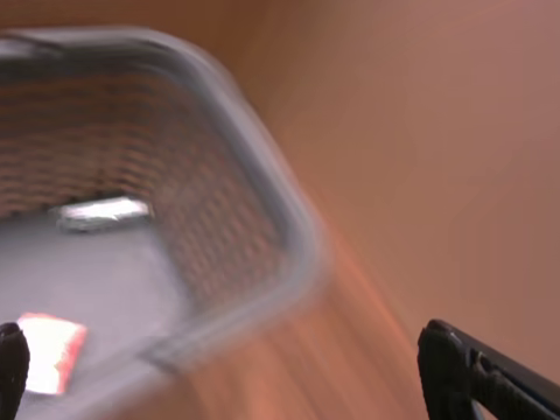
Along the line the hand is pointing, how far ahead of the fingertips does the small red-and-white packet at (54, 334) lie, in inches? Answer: approximately 9.9 inches
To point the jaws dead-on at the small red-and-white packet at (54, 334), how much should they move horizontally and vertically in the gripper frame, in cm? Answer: left 19.3 centimetres / down 24.1 centimetres
